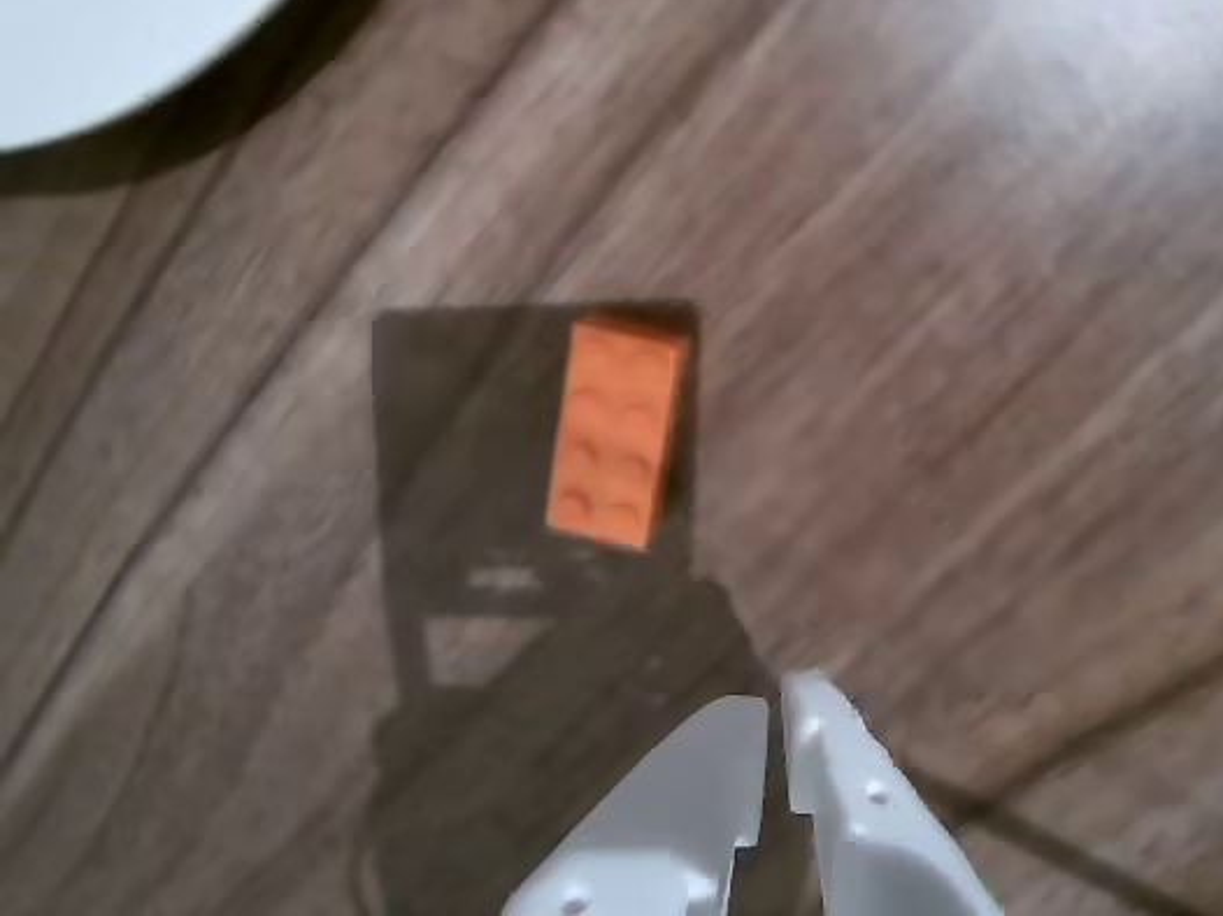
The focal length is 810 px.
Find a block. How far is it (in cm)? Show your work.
Pixel: (621, 382)
Edges: (596, 539), (633, 323)
Apparent size = sqrt((633 - 596)^2 + (539 - 323)^2) = 219 px
Real size ≈ 3.7 cm
Depth = focal length * real size / apparent size = 810 * 3.7 / 219 = 13.7 cm
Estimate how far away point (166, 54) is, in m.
0.124
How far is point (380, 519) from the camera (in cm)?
15.9
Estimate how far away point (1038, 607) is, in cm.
13.7
